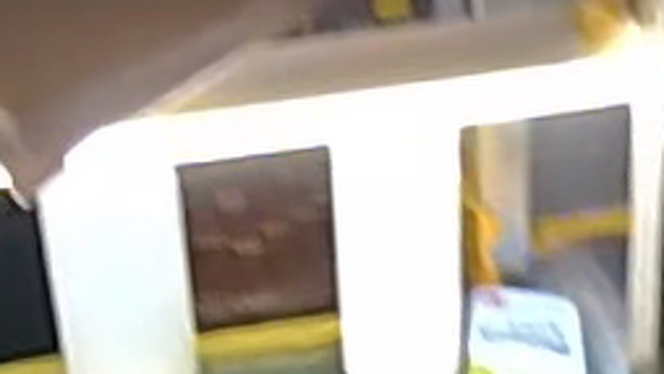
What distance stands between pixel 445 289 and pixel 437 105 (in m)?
0.111

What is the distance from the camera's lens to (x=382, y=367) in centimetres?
88.1

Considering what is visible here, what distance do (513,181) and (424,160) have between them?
10.6 cm

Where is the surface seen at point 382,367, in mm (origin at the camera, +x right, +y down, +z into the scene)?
(28, 99, 881)

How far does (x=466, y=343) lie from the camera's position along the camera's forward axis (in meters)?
0.881

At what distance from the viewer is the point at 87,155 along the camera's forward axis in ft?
2.701

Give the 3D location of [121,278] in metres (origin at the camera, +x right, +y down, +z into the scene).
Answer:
(-0.112, 0.049, 0.853)

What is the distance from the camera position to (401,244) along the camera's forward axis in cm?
85.5

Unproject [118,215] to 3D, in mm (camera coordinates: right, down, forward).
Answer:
(-112, 15, 842)

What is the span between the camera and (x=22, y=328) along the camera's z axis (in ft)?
2.813

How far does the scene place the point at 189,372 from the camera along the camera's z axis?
876 millimetres

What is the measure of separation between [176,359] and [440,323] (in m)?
0.144

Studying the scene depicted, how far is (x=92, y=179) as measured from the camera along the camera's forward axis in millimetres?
833

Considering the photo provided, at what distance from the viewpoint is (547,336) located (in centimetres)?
89.7

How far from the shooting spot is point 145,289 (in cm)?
85.6
